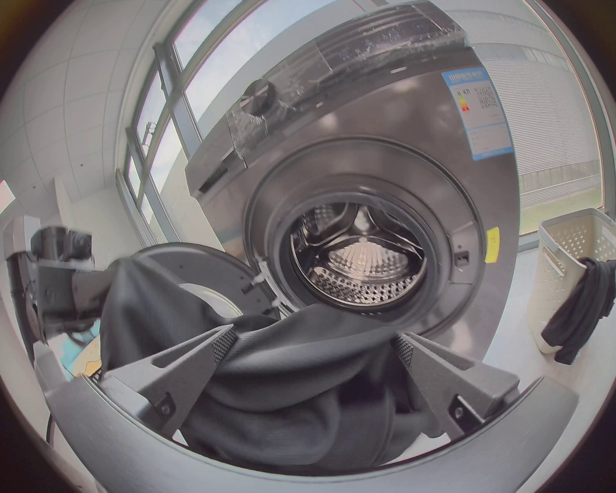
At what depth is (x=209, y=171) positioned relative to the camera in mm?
290

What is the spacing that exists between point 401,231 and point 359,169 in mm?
365

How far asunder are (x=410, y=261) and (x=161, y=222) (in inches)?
111.29

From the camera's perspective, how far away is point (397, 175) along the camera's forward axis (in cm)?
18.9

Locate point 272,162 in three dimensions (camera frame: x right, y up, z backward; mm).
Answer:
(-58, 130, -241)

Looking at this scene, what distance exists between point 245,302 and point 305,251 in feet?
1.12

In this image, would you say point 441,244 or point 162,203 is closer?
point 441,244

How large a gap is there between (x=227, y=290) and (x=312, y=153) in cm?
30.9

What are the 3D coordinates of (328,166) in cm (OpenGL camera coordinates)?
(2.6, 11.1, -22.0)

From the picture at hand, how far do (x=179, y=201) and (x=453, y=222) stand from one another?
228.0 centimetres

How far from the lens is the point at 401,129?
6.06 inches

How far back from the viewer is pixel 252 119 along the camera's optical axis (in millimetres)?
209

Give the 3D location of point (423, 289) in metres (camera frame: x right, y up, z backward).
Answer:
(0.209, -0.080, -0.266)

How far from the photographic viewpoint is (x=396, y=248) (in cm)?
52.1

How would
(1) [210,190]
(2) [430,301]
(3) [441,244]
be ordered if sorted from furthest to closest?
(1) [210,190] → (2) [430,301] → (3) [441,244]

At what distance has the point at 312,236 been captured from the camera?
25.86 inches

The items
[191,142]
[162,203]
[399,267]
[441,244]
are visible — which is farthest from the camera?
[162,203]

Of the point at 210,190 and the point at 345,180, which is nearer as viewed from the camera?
the point at 345,180

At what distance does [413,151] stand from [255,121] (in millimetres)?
223

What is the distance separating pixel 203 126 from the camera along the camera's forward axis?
1039 millimetres

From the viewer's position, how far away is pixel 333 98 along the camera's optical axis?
0.530 feet

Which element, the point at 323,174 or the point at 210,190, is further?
the point at 210,190

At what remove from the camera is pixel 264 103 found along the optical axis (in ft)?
0.60
